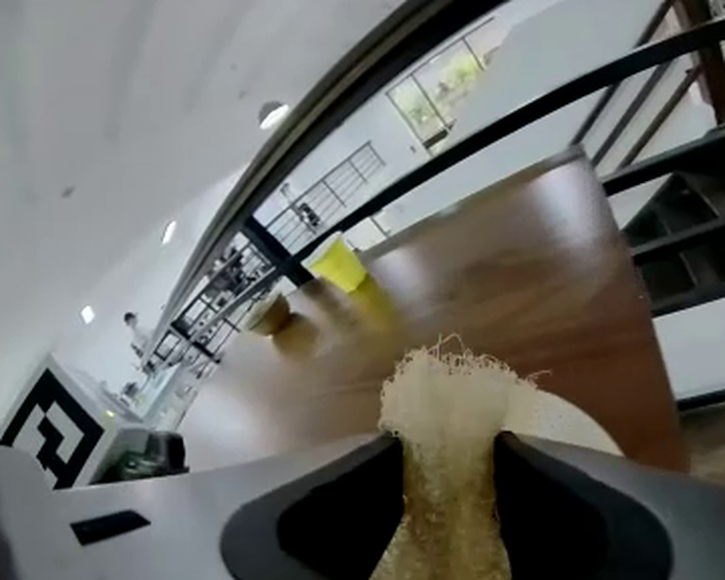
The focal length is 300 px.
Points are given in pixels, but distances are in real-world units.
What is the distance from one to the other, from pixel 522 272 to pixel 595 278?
0.213ft

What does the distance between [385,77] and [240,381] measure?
58.2cm

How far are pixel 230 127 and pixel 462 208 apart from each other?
493.1cm

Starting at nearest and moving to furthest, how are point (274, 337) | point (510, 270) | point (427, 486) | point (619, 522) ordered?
point (619, 522), point (427, 486), point (510, 270), point (274, 337)

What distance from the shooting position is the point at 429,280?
0.33m

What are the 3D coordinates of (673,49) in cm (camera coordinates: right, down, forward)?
(38.2, -33.0, 19.9)

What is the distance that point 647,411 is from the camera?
9.5 cm

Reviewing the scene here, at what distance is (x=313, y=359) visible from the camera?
412mm

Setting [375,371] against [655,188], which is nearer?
[375,371]

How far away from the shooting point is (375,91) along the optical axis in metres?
0.44

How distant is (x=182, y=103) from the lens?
3586 mm

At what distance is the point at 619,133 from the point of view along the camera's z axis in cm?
128.6

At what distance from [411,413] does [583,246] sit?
0.19 m

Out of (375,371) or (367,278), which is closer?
(375,371)

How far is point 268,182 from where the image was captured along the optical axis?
65.2cm

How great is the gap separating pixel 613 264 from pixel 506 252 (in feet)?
0.35

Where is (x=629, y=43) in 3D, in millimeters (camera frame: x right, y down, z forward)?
(1317, -1359, 935)

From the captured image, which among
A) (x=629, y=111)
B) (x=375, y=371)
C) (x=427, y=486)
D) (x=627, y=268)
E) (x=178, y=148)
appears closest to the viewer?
(x=427, y=486)

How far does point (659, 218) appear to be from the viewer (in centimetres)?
124.7

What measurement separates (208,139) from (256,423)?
485.1cm

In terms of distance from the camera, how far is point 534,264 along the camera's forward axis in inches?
8.56

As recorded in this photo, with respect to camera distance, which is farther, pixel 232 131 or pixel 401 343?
pixel 232 131

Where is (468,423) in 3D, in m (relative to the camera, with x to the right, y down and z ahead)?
(0.032, 0.043, 0.089)
